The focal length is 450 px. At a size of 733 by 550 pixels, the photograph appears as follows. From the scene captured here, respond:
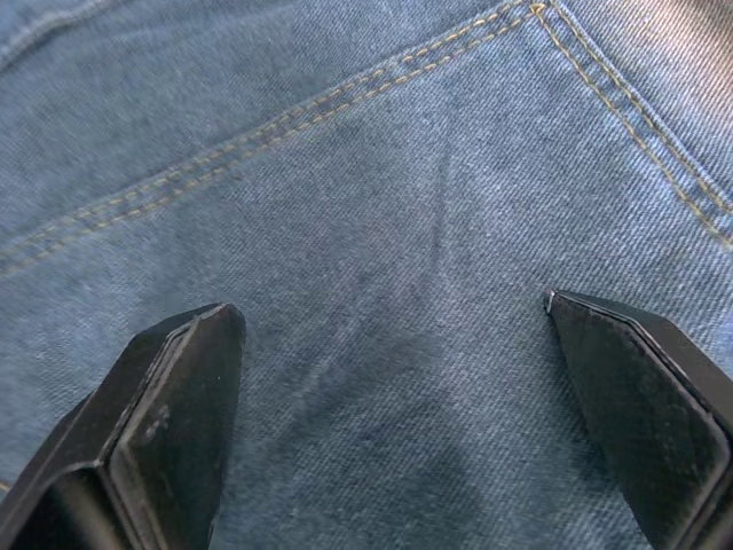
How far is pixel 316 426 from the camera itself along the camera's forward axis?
92 millimetres

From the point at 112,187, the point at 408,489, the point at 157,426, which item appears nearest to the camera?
the point at 157,426

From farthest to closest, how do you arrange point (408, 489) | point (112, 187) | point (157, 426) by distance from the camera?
point (112, 187) > point (408, 489) > point (157, 426)

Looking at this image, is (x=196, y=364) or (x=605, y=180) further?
(x=605, y=180)

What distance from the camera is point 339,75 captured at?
122 millimetres

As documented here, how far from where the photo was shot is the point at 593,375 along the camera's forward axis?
0.081 m

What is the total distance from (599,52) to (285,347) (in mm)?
107

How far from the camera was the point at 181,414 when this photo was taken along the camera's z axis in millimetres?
67

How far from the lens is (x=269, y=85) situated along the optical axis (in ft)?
0.413

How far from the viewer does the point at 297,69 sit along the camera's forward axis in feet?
0.413

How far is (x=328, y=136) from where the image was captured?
11.8 centimetres

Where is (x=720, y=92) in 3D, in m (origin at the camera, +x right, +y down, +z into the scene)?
(0.085, -0.041, 0.104)

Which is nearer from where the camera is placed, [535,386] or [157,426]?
[157,426]

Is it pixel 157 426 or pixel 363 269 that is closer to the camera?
pixel 157 426

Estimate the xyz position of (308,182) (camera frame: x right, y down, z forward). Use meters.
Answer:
(-0.014, -0.021, 0.113)

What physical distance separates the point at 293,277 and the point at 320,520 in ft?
0.170

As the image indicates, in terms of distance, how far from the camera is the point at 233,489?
89 millimetres

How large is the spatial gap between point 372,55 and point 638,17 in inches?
2.71

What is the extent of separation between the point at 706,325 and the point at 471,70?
3.24 inches

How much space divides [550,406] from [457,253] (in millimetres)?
38

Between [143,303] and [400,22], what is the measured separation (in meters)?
0.100

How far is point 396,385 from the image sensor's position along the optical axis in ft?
0.307

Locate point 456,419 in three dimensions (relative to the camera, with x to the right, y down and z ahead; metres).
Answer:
(0.019, 0.031, 0.090)
